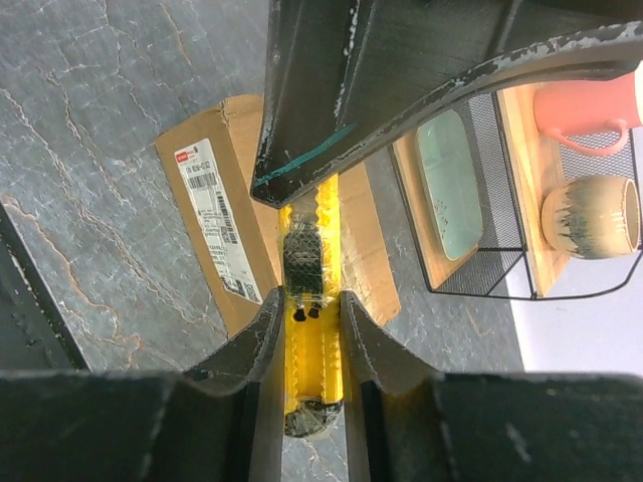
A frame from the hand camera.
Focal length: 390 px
Let me know the depth of the surface at [443, 19]. [millimetres]
About 98 mm.
depth of the surface at [137, 214]
[millimetres]
About 335 mm.
Say the depth of the surface at [444, 73]. [millimetres]
About 101 mm.
Range to the surface at [414, 298]? [millimetres]
About 596 mm.
the camera and the surface at [442, 77] more than 50 mm apart?
Yes.
